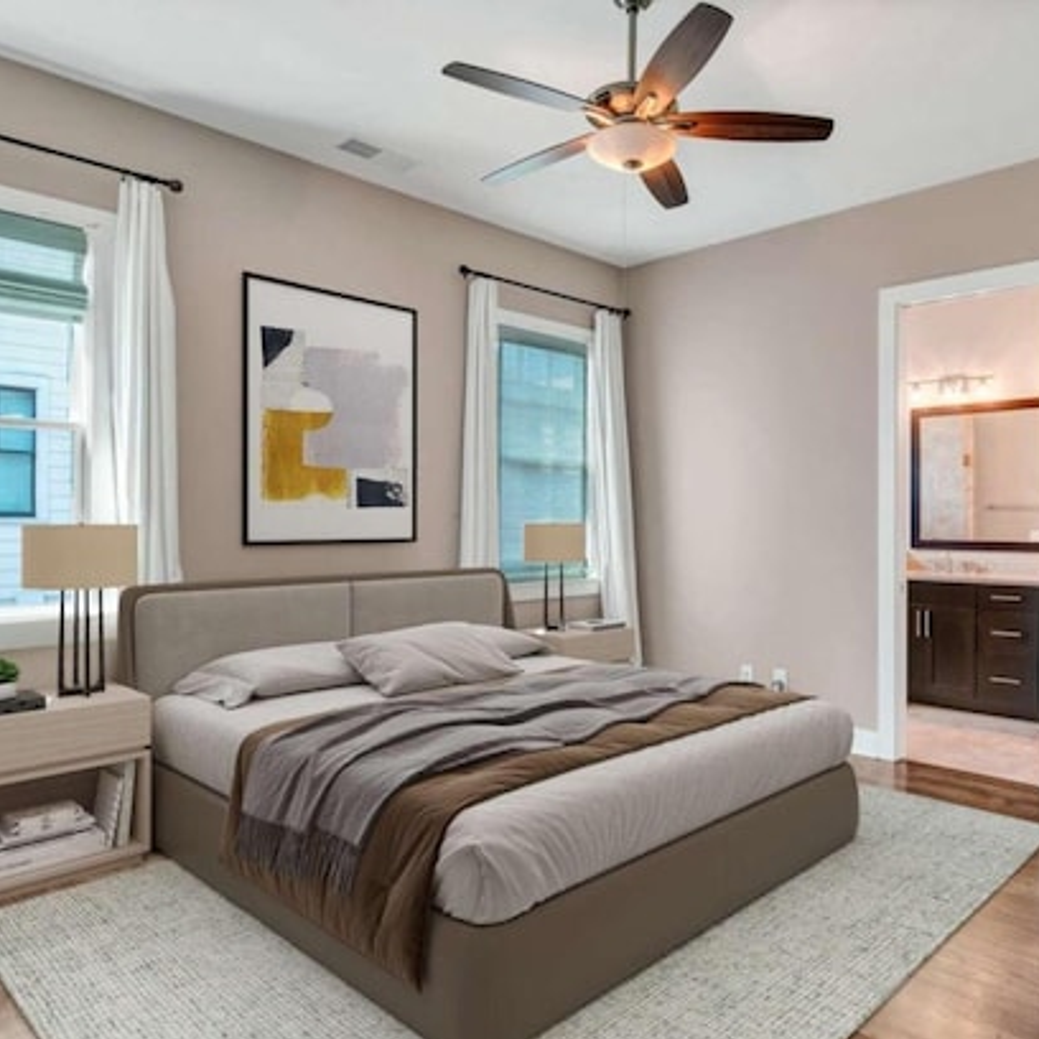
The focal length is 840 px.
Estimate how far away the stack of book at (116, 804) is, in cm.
322.7
